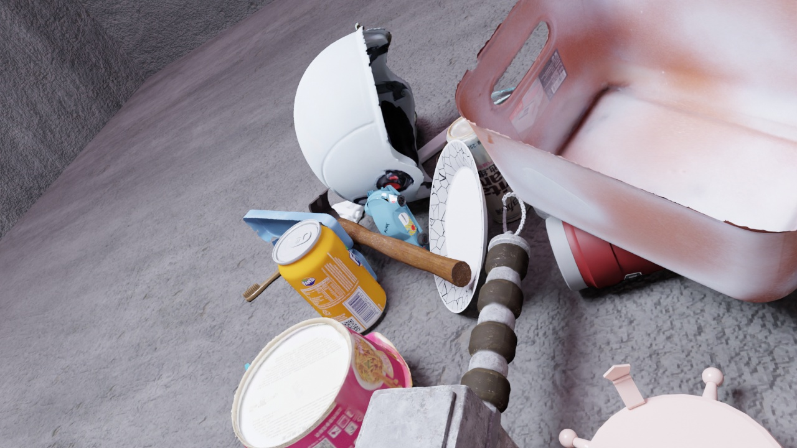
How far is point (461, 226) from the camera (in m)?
0.62
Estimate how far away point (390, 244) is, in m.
0.68
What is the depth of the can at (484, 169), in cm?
68.1
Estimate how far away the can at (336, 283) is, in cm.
69.1
